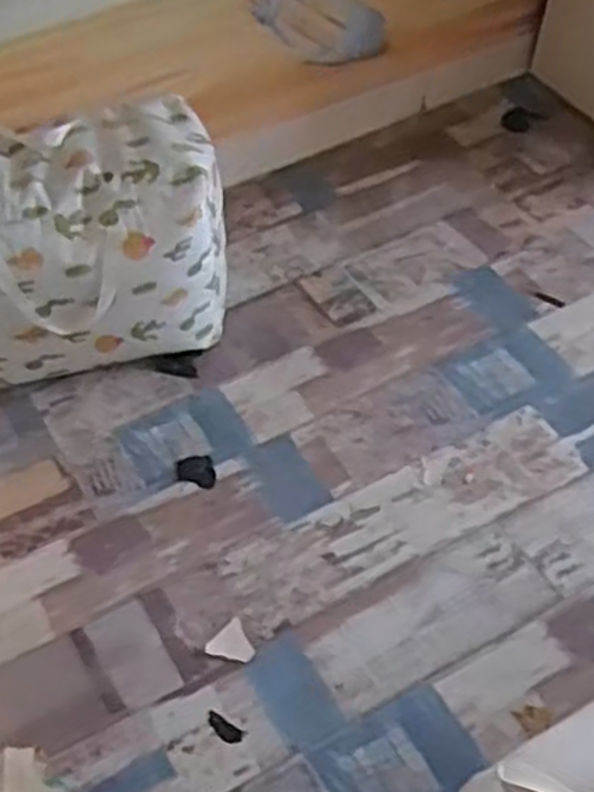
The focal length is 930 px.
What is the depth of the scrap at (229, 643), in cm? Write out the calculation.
Endpoints: (205, 653), (240, 619)
Real size ≈ 8.1 cm
Apparent size = √((240 − 205)² + (653 − 619)²) = 49 px
Depth = focal length × real size ÷ apparent size = 930 × 8.1 ÷ 49 = 153.7 cm
